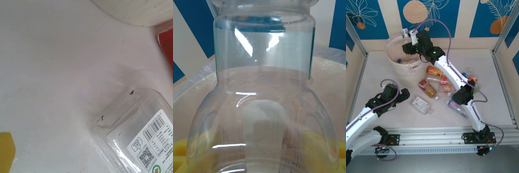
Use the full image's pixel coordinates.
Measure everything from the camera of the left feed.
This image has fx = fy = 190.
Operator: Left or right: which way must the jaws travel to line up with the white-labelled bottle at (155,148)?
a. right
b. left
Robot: a
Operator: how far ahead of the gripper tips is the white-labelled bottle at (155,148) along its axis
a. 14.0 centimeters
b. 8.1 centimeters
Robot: b
